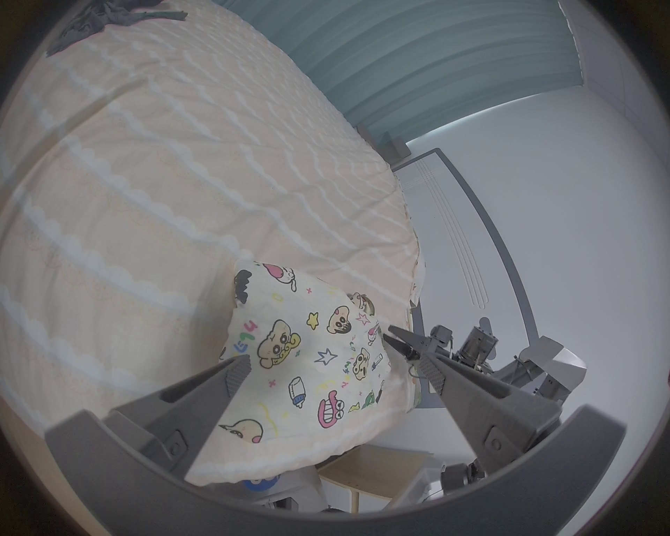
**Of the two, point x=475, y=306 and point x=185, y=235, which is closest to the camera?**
point x=185, y=235

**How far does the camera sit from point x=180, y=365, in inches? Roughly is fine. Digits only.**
5

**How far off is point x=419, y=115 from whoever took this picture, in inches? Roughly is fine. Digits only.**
44

